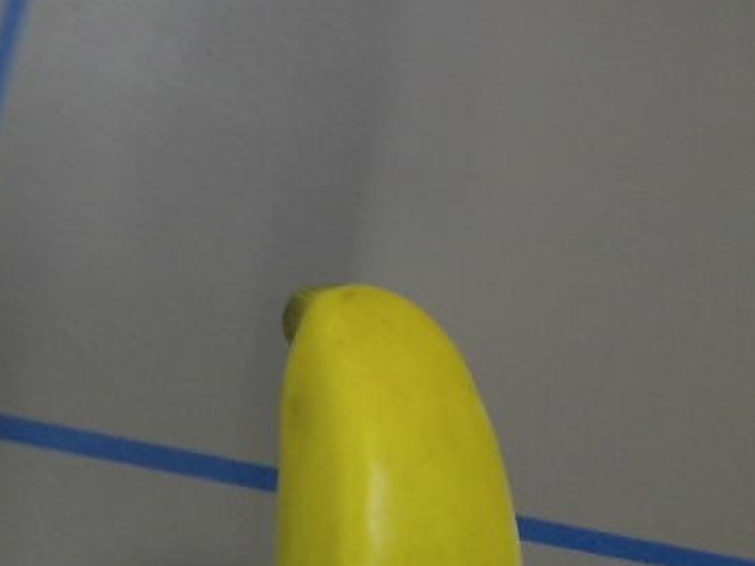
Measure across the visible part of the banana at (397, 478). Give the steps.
Actual size ≈ 4.0 cm
Opposite edges: (280, 478), (505, 478)
Apparent size = 505 - 280 = 225 px
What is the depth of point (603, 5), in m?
0.515
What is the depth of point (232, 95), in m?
0.441
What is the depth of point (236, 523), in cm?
39.7
